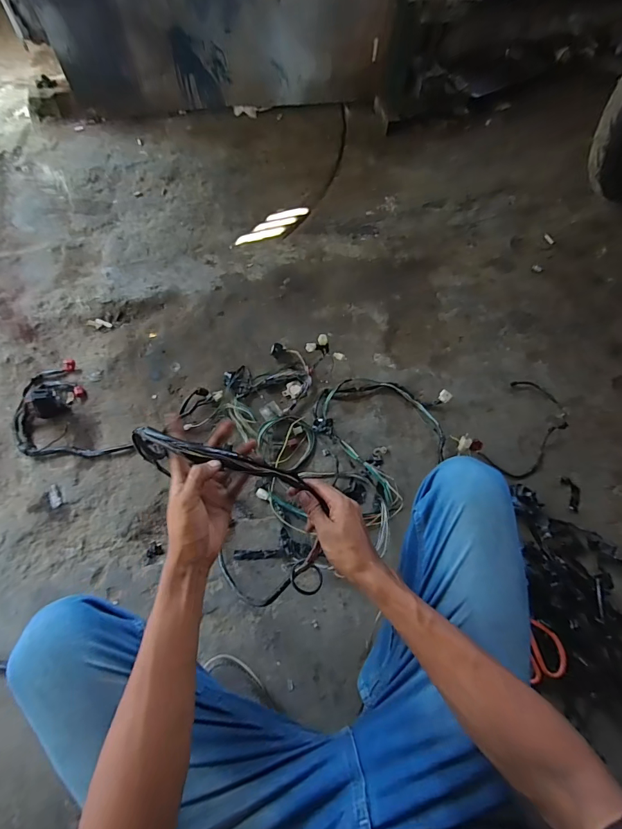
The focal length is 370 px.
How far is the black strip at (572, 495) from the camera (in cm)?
83.1
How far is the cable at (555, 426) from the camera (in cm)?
86.0
